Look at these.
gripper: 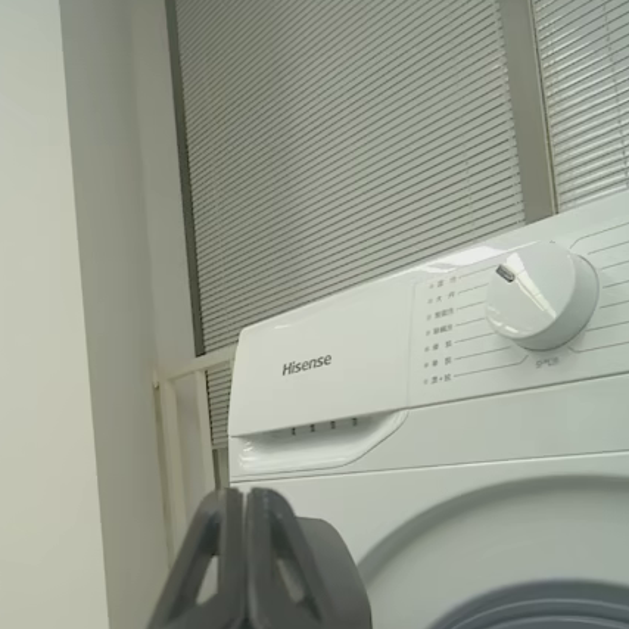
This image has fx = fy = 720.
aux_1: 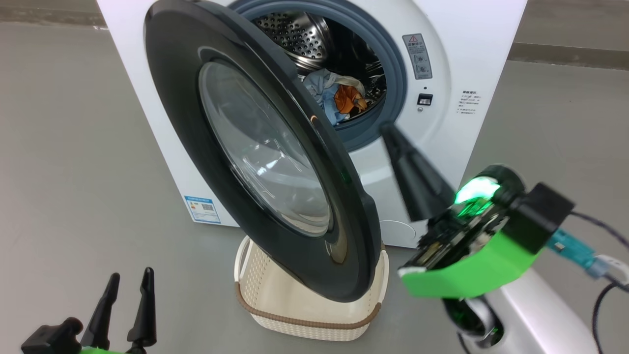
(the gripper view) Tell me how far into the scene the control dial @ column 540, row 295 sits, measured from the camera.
Roughly 14.8 inches
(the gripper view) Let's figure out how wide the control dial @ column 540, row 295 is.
Roughly 1.8 inches
